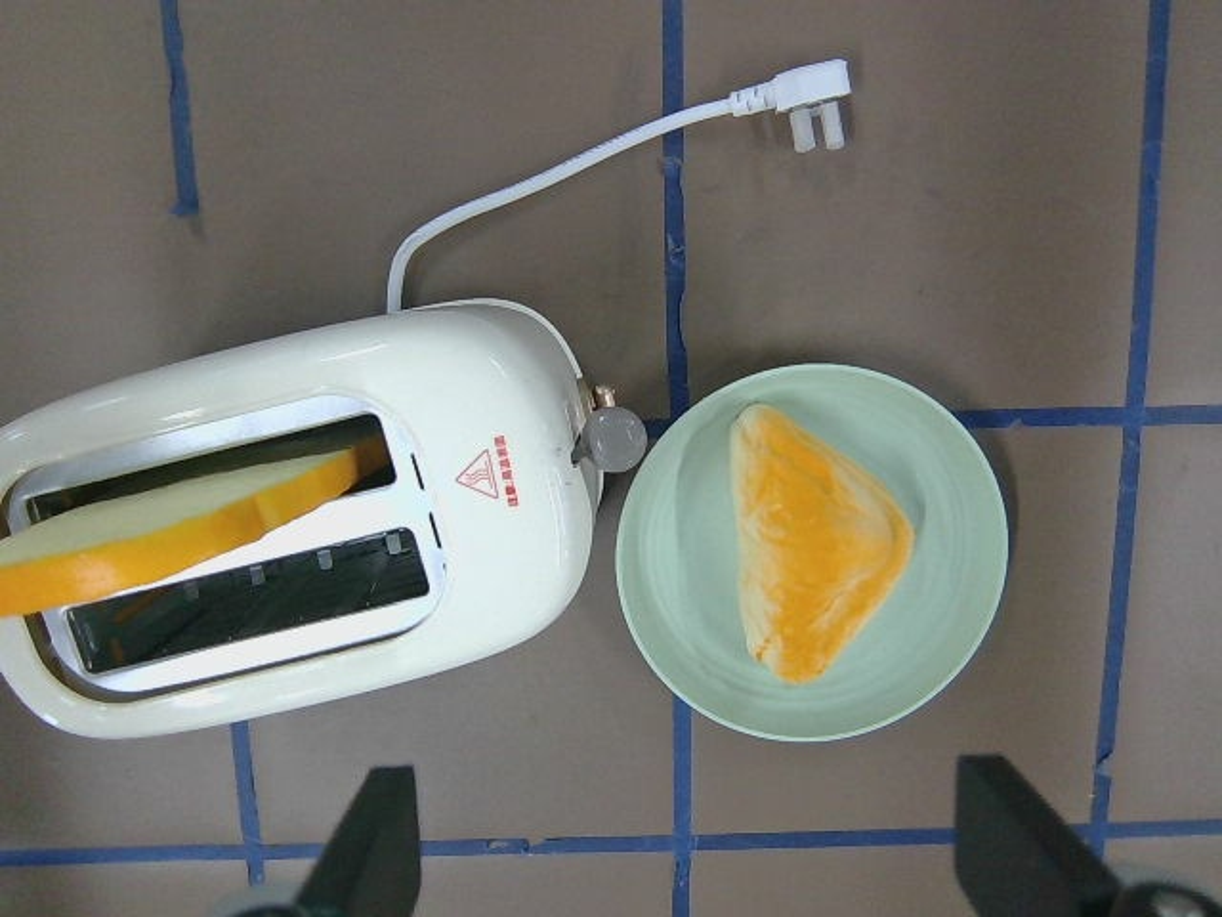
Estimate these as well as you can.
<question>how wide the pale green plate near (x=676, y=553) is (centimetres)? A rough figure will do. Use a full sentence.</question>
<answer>Width-wise, the pale green plate near (x=676, y=553) comes in at 20 centimetres.</answer>
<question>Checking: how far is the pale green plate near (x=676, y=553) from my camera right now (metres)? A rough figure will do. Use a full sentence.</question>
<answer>The pale green plate near (x=676, y=553) is at a depth of 0.47 metres.</answer>
